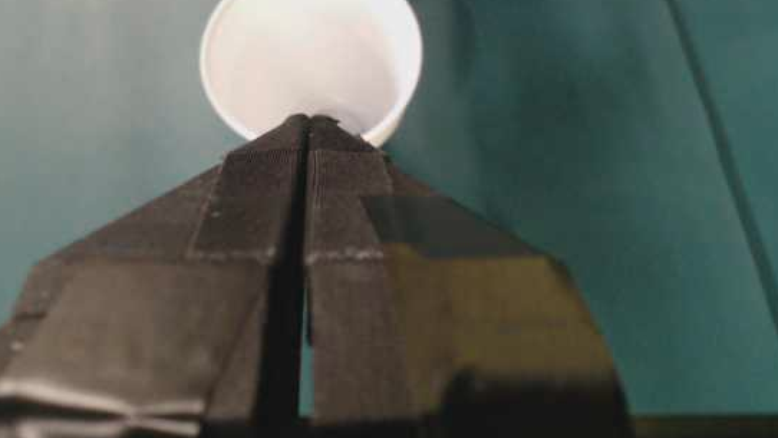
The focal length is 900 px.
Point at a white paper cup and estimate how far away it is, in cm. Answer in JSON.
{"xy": [309, 46], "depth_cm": 36.9}
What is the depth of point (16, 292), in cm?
36.1
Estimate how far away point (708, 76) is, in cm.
37.6
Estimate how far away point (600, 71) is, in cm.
38.0
